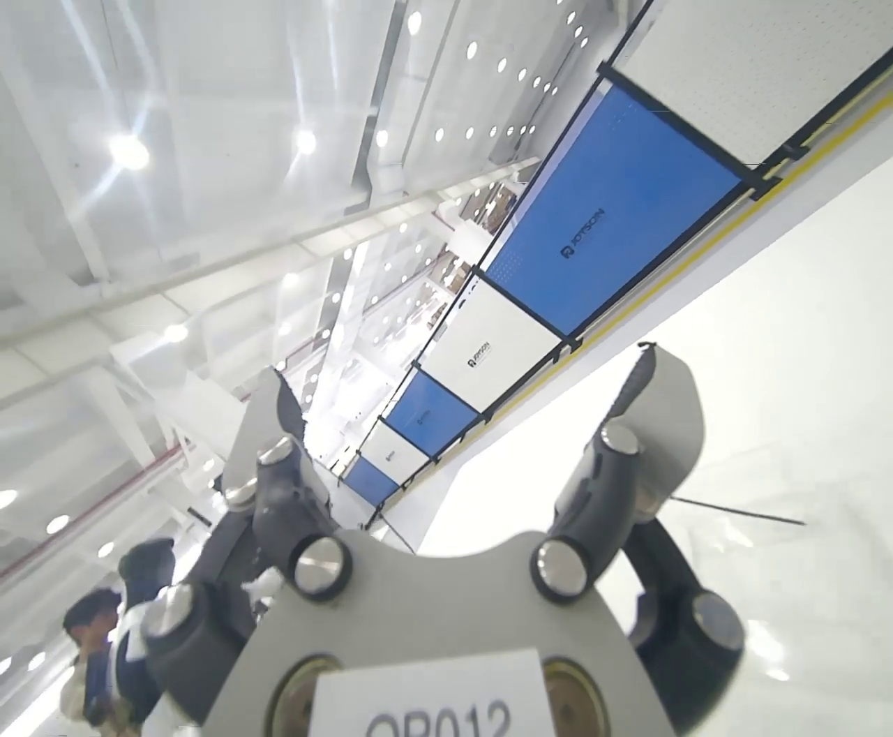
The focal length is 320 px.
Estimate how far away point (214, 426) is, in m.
5.021
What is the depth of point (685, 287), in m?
1.755
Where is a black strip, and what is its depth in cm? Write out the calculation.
Location: (761, 185)
Opposite edges: (625, 93), (768, 190)
Size in the image = sqrt((768 - 625)^2 + (190 - 93)^2) = 173 px
Actual size ≈ 91.6 cm
Depth = focal length * actual size / size in the image = 320 * 91.6 / 173 = 169.4 cm
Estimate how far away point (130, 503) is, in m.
5.404
